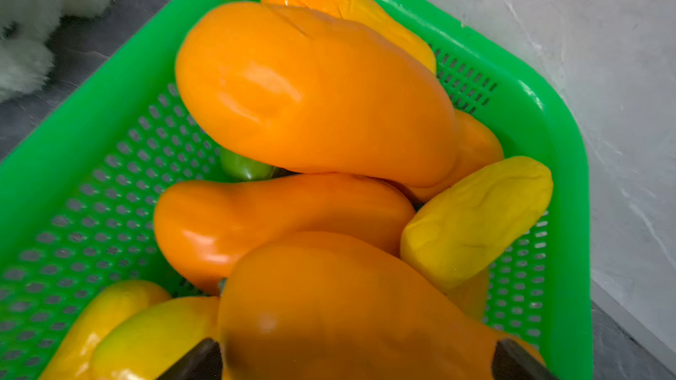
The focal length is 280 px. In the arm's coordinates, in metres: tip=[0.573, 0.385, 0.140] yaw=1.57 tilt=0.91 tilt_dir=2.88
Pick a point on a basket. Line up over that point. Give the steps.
Basket: at (569, 200)
Going straight down, the gripper lands at: (363, 350)
Gap right in the image ≈ 0.136 m
Gap up in the image ≈ 0.071 m
Image right, in the arm's axes = (cos(yaw), sin(yaw)) = (cos(1.57), sin(1.57)) = (0.001, 1.000)
Image up, in the arm's axes = (-sin(yaw), cos(yaw)) = (-1.000, 0.001)
Move = gap right * image right + gap up * image up = 0.136 * (0.001, 1.000) + 0.071 * (-1.000, 0.001) = (-0.071, 0.136) m
Goal = tip + move = (0.573, 0.385) + (-0.071, 0.136) = (0.502, 0.521) m
Length of the move = sqrt((-0.071)^2 + 0.136^2) = 0.153 m
Lined up already (within 0.02 m)? 0.153 >= 0.02, so no
